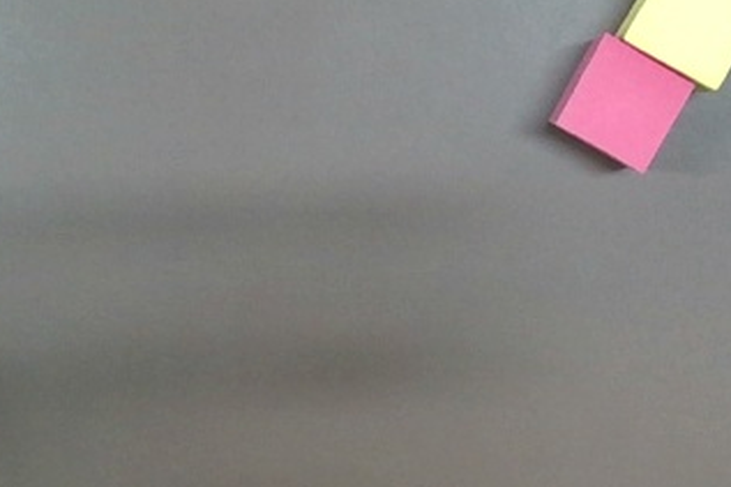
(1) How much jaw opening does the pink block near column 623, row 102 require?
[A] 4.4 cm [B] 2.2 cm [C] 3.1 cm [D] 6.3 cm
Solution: D
